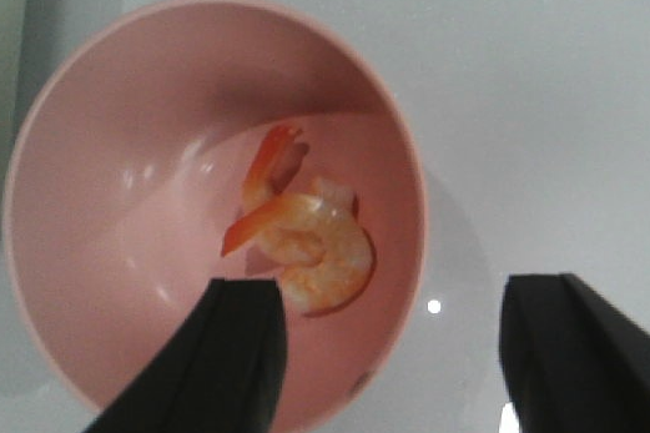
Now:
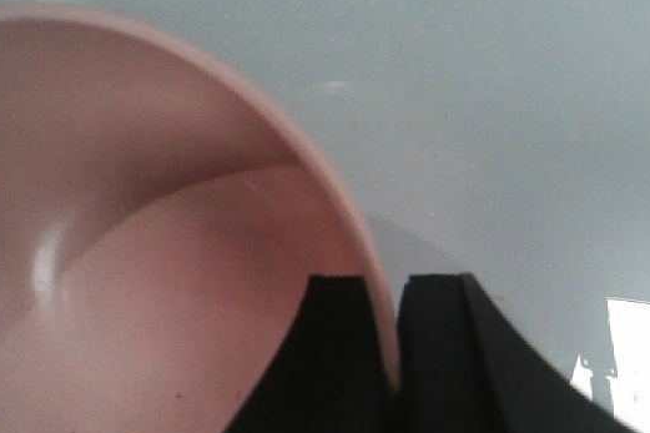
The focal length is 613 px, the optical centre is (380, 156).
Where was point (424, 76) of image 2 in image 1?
[447, 160]
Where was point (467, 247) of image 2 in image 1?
[470, 303]
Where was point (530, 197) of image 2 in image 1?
[525, 267]
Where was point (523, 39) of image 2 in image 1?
[529, 138]
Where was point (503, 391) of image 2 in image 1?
on the gripper
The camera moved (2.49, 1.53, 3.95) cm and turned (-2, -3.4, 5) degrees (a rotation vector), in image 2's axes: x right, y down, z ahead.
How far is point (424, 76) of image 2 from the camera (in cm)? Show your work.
Match in image 1: (447, 160)
Lens distortion: small
Without the rotation = (447, 160) rotated by (2, 3.4, -5) degrees = (483, 131)
Shift in x = 483 - 424 = 59 px
Pixels from centre = 483 - 380 = 103 px
Depth = (focal length · move right - pixels from centre · move ahead) / shift = (613 · 2.49 - 103 · 3.95) / 59 = (1526.37 - 406.85) / 59 = 1119.52 / 59 = 19.0 cm
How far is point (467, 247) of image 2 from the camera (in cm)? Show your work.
Match in image 1: (470, 303)
Lens distortion: small
Without the rotation = (470, 303) rotated by (2, 3.4, -5) degrees = (518, 272)
Shift in x = 518 - 467 = 51 px
Pixels from centre = 518 - 380 = 138 px
Depth = (focal length · move right - pixels from centre · move ahead) / shift = (613 · 2.49 - 138 · 3.95) / 51 = (1526.37 - 545.1) / 51 = 981.27 / 51 = 19.2 cm
